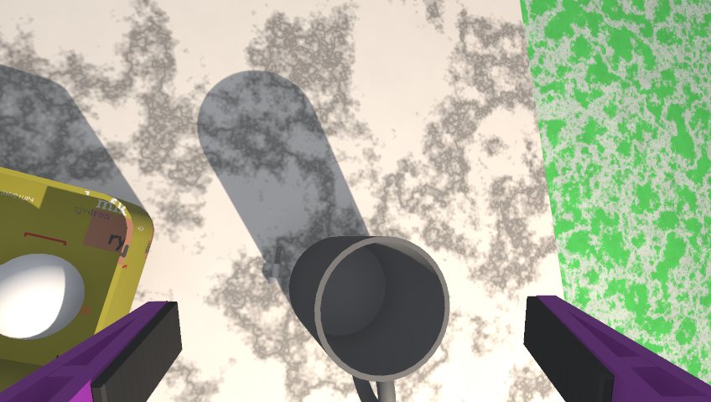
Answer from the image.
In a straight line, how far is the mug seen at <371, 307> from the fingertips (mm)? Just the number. 225
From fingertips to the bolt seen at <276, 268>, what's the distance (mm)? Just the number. 208
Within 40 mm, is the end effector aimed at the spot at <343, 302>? No
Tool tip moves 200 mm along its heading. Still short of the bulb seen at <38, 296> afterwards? No
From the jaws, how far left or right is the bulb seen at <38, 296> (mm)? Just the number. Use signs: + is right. -165
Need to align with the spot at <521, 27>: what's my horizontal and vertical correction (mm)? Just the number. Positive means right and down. +150, -120
